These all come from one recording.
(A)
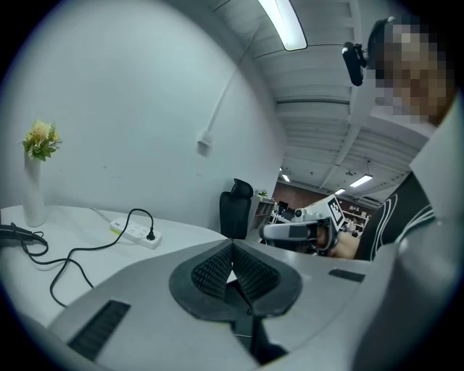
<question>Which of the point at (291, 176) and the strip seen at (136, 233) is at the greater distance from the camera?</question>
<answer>The point at (291, 176).</answer>
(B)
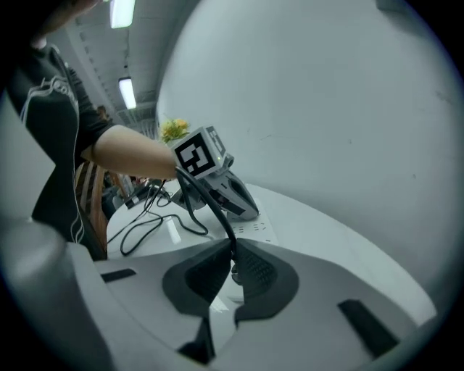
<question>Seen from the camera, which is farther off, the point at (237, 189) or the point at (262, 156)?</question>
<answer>The point at (262, 156).</answer>
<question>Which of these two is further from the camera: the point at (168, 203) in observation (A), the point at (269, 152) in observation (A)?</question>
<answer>The point at (269, 152) in observation (A).</answer>
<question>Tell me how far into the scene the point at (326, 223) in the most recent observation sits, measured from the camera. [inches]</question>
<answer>8.3in.</answer>
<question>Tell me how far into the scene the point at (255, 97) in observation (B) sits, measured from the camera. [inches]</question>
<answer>12.5in.</answer>
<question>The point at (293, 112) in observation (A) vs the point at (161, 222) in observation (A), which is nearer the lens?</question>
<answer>The point at (161, 222) in observation (A).</answer>
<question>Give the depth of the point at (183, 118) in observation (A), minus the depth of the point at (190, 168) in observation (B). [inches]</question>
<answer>17.7in.</answer>
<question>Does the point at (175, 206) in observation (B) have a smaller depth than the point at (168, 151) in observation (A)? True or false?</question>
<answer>True.</answer>
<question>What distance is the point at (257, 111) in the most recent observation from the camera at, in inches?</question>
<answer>13.3in.</answer>
